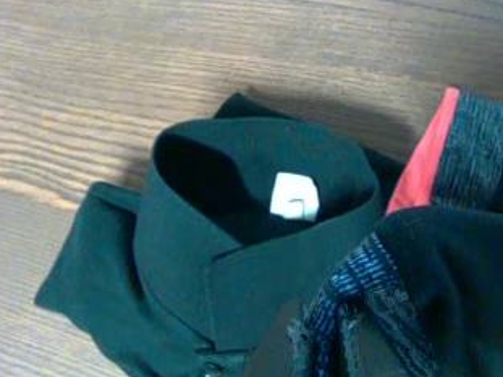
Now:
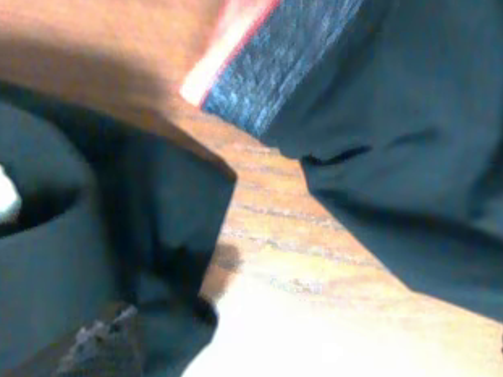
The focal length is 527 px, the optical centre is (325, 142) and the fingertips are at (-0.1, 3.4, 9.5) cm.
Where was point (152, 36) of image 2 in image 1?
[415, 100]
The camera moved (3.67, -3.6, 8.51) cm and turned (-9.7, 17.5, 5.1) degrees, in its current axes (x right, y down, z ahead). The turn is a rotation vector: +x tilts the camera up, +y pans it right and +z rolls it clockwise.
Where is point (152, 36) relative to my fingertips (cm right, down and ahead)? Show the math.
In image 1: (415, 100)
Lens distortion: small
With the camera's turn undone = (415, 100) rotated by (9.7, -17.5, -5.1) degrees = (244, 7)
Disparity in x = 244 - 152 = 92 px
Pixels from centre = 244 - 325 = -81 px
Depth = (focal length * move right - pixels from centre * move ahead) / disparity = (527 * 3.67 - (-81) * 8.51) / 92 = (1934.09 - (-689.31)) / 92 = 2623.4 / 92 = 28.5 cm
Right of the camera = (x - centre x) * depth / focal length = (152 - 325) * 28.5 / 527 = -9.4 cm
Down from the camera = (y - centre y) * depth / focal length = (36 - 142) * 28.5 / 527 = -5.7 cm
From the fingertips = (right, down, depth) - fingertips = (-9.4, -5.7, 28.5) - (-0.1, 3.4, 9.5) = (-9.3, -9.1, 19.0) cm
Between the fingers? no
